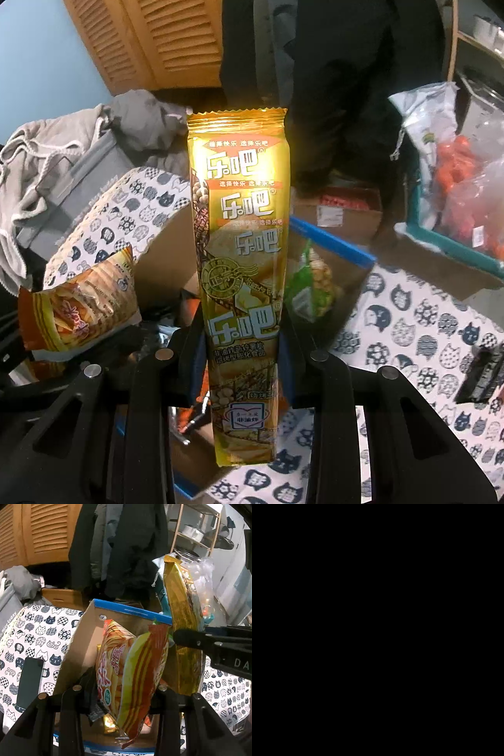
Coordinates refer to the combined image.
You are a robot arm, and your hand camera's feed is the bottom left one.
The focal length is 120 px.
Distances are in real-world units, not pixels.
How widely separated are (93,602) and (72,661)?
15.0 cm

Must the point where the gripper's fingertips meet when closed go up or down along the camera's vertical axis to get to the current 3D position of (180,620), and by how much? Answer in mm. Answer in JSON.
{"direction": "up", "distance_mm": 52}

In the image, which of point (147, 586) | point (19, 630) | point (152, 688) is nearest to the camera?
point (152, 688)

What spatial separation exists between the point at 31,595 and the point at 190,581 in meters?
0.770

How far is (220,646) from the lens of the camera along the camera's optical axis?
0.210 feet

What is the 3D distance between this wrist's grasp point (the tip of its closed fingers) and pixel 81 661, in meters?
0.189

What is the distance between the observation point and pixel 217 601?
4.923 feet

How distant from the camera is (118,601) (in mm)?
864

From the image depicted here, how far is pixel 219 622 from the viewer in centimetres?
121.5

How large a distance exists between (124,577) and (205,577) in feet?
1.297

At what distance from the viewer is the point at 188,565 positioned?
539 millimetres

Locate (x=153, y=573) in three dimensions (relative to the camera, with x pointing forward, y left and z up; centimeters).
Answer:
(52.9, -13.9, 28.0)

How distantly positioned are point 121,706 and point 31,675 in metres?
0.323

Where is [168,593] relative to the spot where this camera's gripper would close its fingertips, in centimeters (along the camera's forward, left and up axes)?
(0.5, -6.0, 8.5)

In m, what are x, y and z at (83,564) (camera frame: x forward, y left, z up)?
(0.467, 0.192, 0.308)

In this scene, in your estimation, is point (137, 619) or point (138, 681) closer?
point (138, 681)

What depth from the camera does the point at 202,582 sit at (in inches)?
17.84

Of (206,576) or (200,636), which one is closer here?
(200,636)

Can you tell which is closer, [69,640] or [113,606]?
[113,606]

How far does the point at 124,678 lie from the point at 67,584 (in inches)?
32.62

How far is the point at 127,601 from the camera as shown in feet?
2.790

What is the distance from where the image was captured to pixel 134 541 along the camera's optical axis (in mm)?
369

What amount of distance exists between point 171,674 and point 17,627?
0.516 meters

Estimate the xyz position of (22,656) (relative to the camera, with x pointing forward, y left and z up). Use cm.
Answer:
(26.2, 32.3, -7.9)

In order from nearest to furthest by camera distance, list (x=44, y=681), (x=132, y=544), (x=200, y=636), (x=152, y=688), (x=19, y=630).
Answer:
(x=152, y=688) → (x=200, y=636) → (x=44, y=681) → (x=19, y=630) → (x=132, y=544)

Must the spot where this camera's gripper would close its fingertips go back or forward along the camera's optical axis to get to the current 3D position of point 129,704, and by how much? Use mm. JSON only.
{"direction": "back", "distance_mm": 62}

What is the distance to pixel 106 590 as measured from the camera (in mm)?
534
